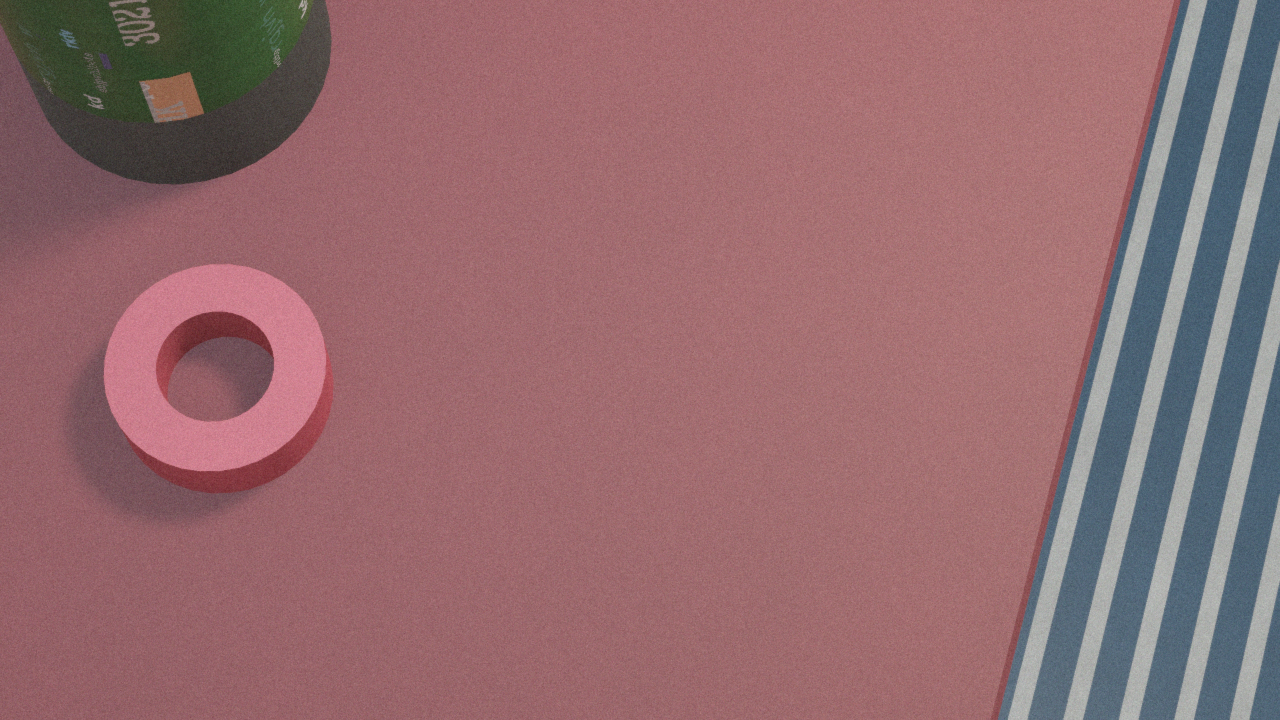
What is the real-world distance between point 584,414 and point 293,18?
13.4 cm

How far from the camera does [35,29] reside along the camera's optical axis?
66.5 centimetres

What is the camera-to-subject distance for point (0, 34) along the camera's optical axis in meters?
0.757

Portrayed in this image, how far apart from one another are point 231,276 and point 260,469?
0.055m

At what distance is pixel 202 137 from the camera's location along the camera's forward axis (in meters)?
0.716

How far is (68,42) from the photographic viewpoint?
0.663 m

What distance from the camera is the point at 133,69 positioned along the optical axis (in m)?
0.673

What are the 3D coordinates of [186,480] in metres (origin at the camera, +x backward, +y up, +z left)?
(-0.699, -0.033, 0.123)

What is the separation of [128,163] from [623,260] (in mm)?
142

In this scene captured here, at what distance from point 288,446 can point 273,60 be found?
105 millimetres

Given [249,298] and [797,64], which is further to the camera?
[797,64]

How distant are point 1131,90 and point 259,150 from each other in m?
0.252

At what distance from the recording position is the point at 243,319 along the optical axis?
2.320ft

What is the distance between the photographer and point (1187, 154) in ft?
5.883

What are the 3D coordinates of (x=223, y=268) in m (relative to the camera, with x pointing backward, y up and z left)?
(-0.710, 0.025, 0.114)

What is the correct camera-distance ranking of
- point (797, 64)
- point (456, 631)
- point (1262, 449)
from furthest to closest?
1. point (1262, 449)
2. point (797, 64)
3. point (456, 631)

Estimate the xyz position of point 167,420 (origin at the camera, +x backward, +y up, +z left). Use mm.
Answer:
(-694, -16, 127)

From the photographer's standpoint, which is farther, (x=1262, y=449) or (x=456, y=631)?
(x=1262, y=449)

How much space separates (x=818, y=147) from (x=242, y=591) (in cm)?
20.6

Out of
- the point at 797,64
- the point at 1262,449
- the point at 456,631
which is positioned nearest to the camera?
the point at 456,631

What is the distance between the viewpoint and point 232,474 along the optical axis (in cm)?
69.3

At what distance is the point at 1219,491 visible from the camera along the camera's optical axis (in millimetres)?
1706

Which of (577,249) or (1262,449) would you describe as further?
(1262,449)
